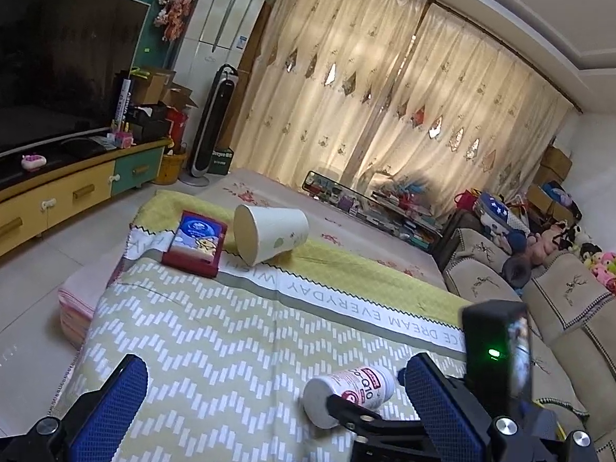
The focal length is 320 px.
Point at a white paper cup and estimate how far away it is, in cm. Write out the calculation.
Location: (264, 233)
Endpoints: (261, 207), (280, 253)
Span in the image = √((280 − 261)² + (253 − 207)²) = 50 px
Physical span ≈ 5.9 cm
Depth = focal length × physical span ÷ span in the image = 320 × 5.9 ÷ 50 = 37.8 cm
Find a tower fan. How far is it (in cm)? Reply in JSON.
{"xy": [224, 83], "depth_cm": 200.8}
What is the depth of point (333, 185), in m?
2.644
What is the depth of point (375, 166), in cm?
275.8
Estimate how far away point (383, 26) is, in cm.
203.5
